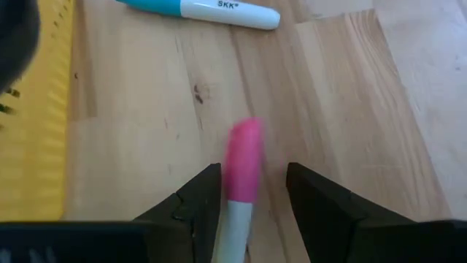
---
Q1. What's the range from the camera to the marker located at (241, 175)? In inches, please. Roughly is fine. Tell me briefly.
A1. It's about 4 inches away.

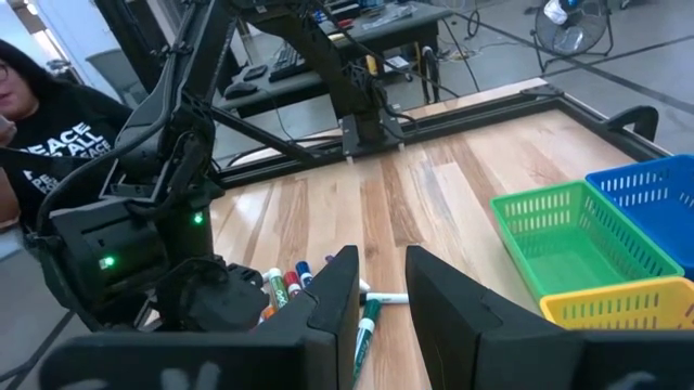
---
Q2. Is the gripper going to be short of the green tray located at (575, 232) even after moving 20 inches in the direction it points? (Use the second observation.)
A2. no

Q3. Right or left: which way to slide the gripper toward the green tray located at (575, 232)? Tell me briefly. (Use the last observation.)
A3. right

